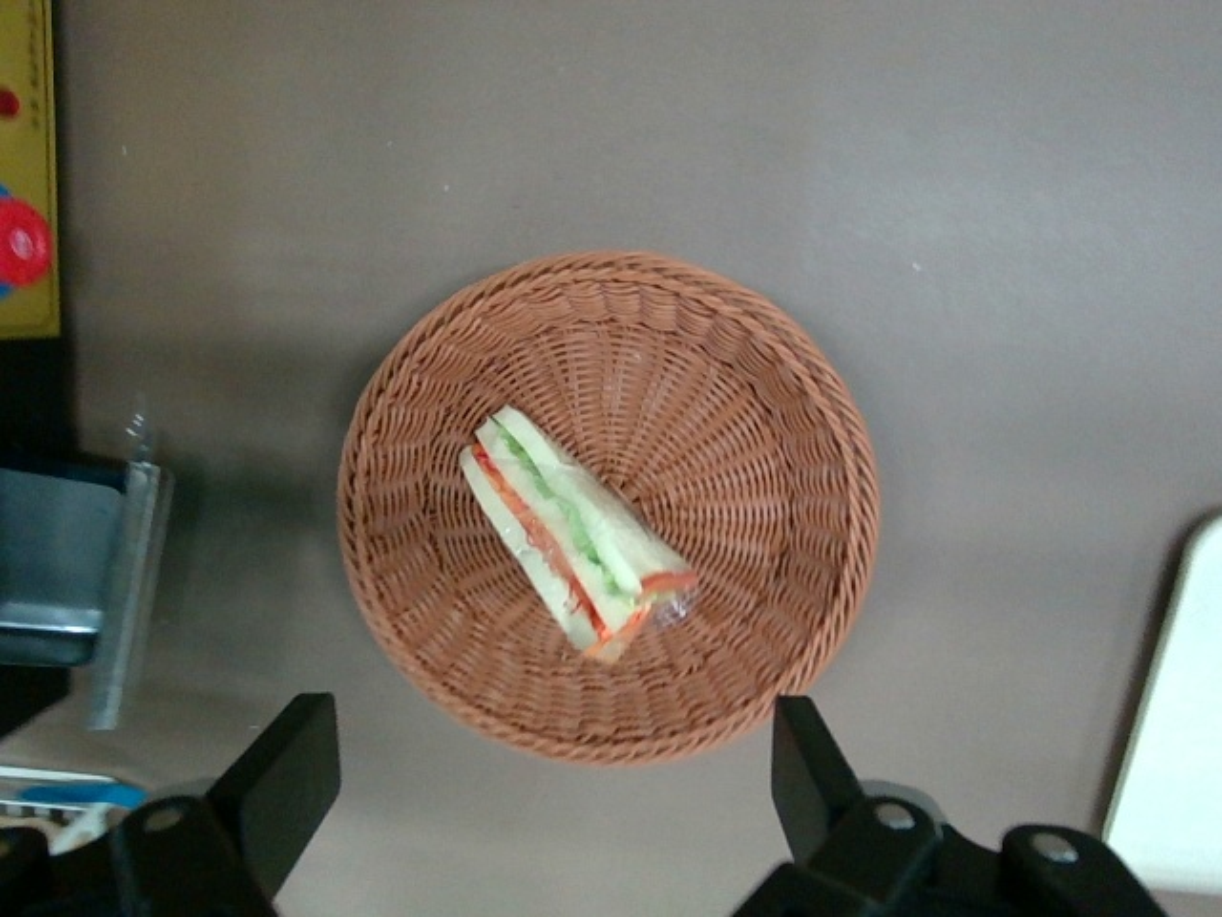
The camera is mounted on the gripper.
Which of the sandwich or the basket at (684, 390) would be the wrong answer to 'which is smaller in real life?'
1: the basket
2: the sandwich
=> 1
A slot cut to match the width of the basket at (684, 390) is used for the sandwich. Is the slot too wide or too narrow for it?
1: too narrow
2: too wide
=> 2
